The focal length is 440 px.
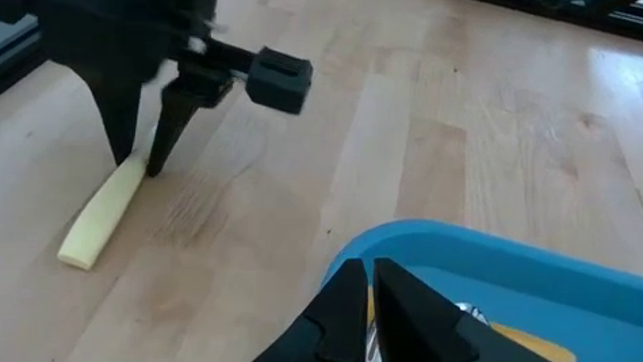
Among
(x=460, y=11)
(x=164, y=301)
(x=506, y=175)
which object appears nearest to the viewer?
(x=164, y=301)

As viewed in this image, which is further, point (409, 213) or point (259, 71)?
point (409, 213)

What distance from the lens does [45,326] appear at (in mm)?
214

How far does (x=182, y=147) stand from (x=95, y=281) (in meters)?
0.115

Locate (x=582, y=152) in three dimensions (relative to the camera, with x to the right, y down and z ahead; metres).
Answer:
(0.225, -0.024, 0.374)

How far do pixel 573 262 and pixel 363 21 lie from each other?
33.7cm

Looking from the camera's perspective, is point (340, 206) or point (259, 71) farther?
point (340, 206)

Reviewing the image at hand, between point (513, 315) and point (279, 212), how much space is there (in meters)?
0.155

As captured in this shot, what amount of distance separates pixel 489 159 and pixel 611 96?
201 millimetres

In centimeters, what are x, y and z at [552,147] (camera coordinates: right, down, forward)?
(19.9, -2.9, 37.5)

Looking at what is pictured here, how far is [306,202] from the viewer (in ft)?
0.964

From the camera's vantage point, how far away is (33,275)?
0.761 feet

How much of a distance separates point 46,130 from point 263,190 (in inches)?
6.32

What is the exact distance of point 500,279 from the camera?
265 mm

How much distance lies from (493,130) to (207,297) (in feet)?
0.904

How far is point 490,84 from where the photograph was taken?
1.414 feet

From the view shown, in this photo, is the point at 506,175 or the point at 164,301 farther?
the point at 506,175

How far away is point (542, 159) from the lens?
0.361m

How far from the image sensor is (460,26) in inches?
20.22

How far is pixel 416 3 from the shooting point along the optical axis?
1.766 ft

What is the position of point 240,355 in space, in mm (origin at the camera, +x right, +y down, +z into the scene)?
(-41, 88, 218)

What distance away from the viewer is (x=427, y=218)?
29.8 cm

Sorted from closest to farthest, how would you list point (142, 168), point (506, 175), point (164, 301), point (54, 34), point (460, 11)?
1. point (54, 34)
2. point (164, 301)
3. point (142, 168)
4. point (506, 175)
5. point (460, 11)
